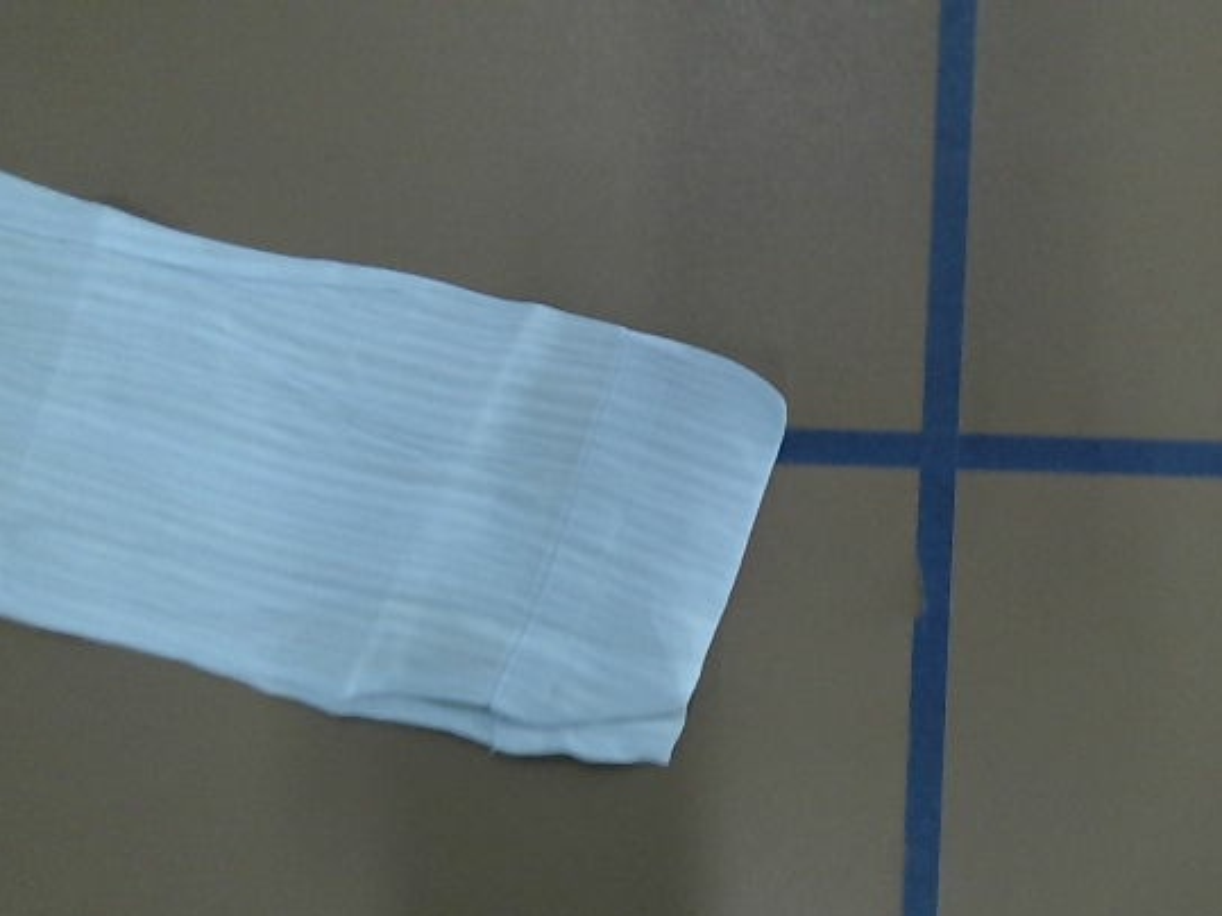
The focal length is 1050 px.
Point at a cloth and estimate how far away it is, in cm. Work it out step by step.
Position in the image: (372, 493)
Endpoints: (294, 696), (397, 273)
Size in pixels = sqrt((397 - 294)^2 + (696 - 273)^2) = 435 px
Physical size ≈ 12.2 cm
Depth = focal length * physical size / size in pixels = 1050 * 12.2 / 435 = 29.4 cm
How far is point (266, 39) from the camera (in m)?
0.297
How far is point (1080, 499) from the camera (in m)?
0.288
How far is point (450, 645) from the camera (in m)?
0.290
